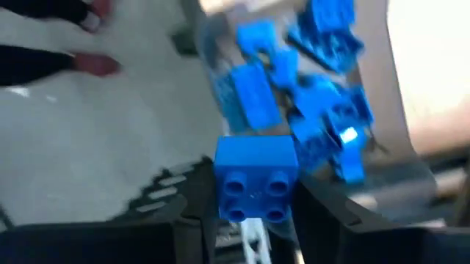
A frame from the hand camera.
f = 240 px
**How wide do my fingers need to spread to hold the blue block? Measure in cm. Round it.**
Approximately 3 cm.

